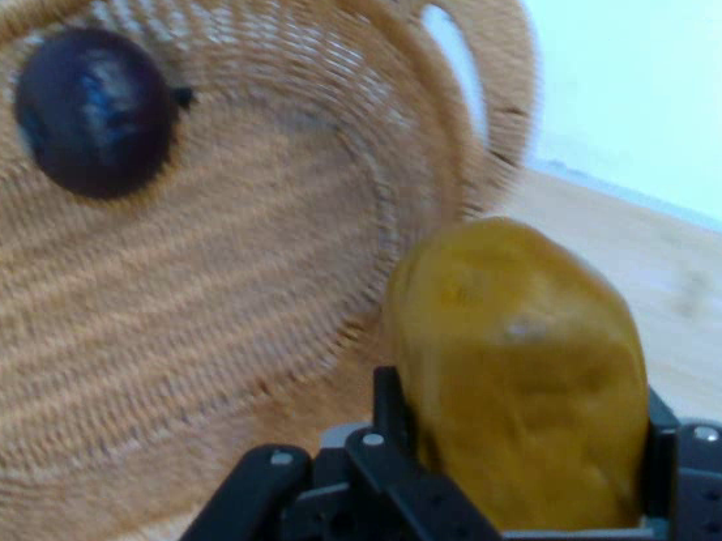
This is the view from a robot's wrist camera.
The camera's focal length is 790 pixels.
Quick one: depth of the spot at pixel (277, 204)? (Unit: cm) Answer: Somewhere near 40.8 centimeters.
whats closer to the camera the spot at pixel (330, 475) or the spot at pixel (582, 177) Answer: Pretty sure it's the spot at pixel (330, 475).
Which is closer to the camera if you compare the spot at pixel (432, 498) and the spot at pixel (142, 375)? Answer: Closer: the spot at pixel (432, 498)
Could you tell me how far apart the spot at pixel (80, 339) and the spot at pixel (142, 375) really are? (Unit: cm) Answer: Around 3.9 centimeters.
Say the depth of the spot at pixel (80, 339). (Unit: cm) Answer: 40.6 centimeters, roughly.
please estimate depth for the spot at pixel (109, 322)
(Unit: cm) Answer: Approximately 40.6 centimeters.
